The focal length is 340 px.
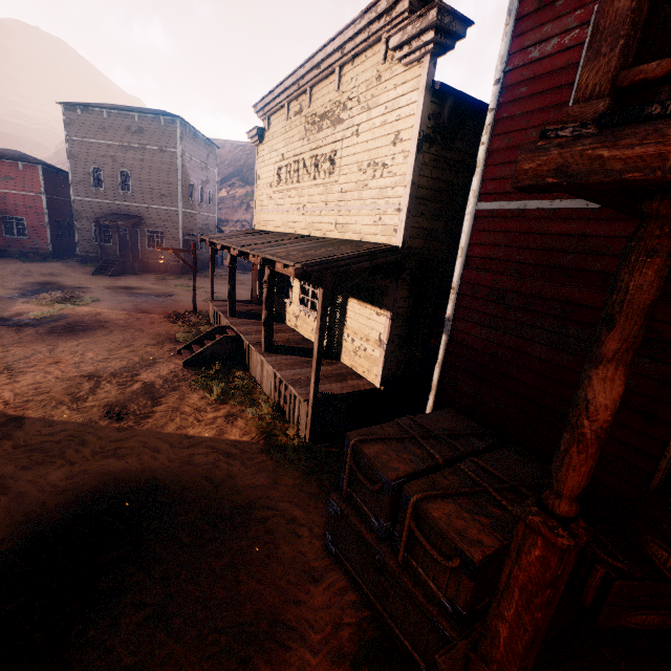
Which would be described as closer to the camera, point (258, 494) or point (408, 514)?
point (408, 514)

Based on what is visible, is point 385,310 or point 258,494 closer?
point 258,494

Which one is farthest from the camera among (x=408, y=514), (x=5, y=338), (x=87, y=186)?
(x=87, y=186)

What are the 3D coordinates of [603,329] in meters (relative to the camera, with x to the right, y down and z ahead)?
(1.51, -0.03, 1.89)

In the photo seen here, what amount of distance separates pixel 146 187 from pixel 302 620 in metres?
28.8

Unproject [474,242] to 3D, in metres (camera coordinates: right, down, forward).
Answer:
(2.34, -1.56, 5.65)

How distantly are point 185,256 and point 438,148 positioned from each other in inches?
970

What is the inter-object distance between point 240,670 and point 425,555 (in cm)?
220

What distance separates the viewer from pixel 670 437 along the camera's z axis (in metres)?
3.70

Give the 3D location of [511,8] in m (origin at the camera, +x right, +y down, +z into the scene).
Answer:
(2.56, -4.76, 4.89)

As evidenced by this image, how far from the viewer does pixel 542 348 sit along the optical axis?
15.8 feet

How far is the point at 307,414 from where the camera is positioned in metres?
7.06

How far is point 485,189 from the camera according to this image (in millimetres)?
5418

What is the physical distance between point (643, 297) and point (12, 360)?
13358 mm

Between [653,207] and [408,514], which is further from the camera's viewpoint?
[408,514]

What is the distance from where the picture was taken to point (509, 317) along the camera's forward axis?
205 inches

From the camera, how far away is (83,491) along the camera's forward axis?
5.36 metres

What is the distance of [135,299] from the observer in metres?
18.0

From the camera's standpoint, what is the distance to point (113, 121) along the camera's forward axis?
2366cm

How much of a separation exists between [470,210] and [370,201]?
280 cm

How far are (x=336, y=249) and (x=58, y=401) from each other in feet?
24.0

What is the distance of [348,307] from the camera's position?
8.85 metres

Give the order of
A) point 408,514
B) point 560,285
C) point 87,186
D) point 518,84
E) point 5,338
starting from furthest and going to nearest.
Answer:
point 87,186
point 5,338
point 518,84
point 560,285
point 408,514
